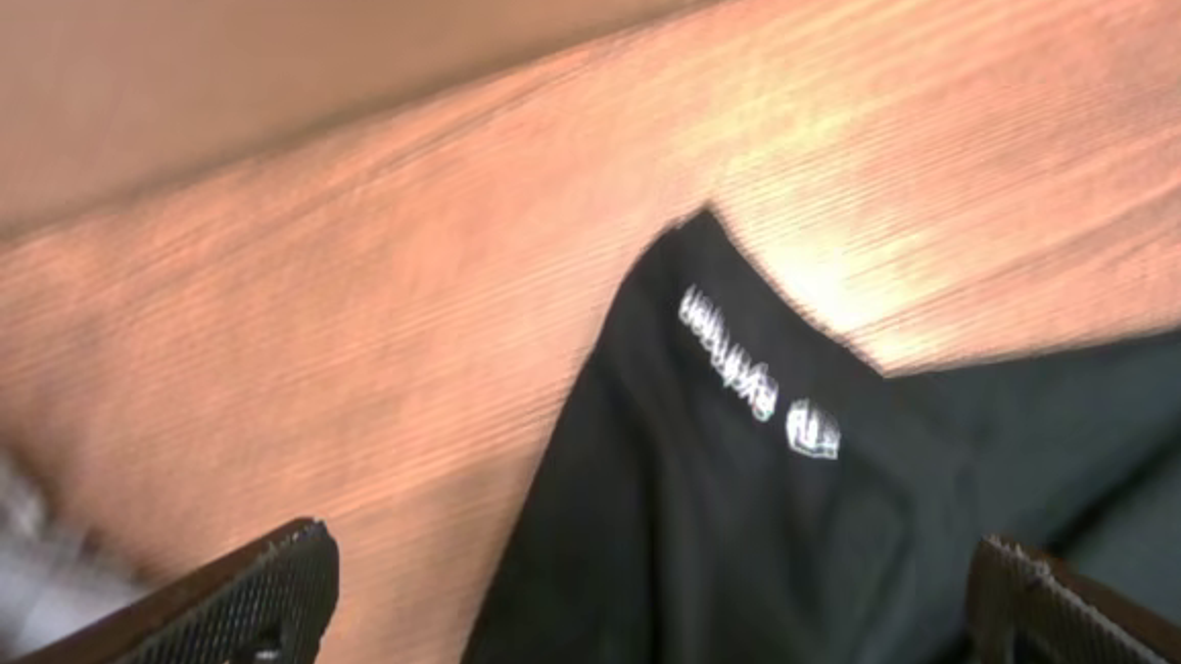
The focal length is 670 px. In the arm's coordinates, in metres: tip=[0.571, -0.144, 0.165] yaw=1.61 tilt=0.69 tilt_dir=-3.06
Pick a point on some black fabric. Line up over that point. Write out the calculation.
Black fabric: pixel (728, 558)
Where the gripper would land: (666, 510)
Gap right in the image ≈ 0.023 m
Gap up in the image ≈ -0.017 m
Image right, in the arm's axes = (cos(yaw), sin(yaw)) = (cos(1.61), sin(1.61)) = (-0.039, 0.999)
Image up, in the arm's axes = (-sin(yaw), cos(yaw)) = (-0.999, -0.039)
Move = gap right * image right + gap up * image up = 0.023 * (-0.039, 0.999) + (-0.017) * (-0.999, -0.039) = (0.016, 0.024) m
New position = tip + move = (0.571, -0.144) + (0.016, 0.024) = (0.587, -0.120) m
Distance to move = sqrt(0.016^2 + 0.024^2) = 0.029 m
Lined up before the move (within 0.02 m)? 0.029 >= 0.02, so no
